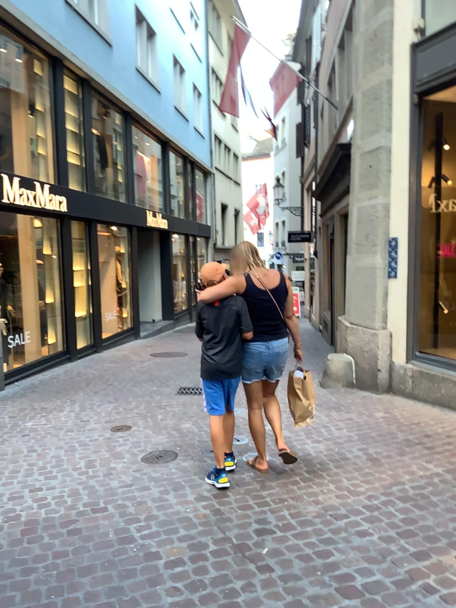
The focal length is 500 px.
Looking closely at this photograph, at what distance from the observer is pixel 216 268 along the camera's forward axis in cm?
338

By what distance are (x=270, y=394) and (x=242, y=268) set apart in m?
0.93

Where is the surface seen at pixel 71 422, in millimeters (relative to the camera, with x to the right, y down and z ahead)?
(-1481, 1193, 4785)

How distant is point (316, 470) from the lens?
3.55m

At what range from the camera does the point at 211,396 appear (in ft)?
11.0

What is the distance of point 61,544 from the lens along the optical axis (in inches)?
103

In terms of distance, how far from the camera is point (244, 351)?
340cm

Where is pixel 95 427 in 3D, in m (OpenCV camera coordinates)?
(-1.22, 1.20, 4.64)

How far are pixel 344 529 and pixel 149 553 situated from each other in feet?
3.38

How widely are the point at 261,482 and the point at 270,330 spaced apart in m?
1.02

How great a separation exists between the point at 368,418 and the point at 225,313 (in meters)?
2.22

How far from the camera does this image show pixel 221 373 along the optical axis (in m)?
3.34

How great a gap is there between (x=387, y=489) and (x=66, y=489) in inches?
81.5

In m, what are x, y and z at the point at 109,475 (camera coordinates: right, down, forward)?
(-0.83, 1.25, 3.54)

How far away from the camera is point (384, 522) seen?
2.75 metres

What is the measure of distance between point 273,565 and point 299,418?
4.57ft

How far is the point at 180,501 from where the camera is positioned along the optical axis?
311 cm

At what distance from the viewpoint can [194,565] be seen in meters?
2.40
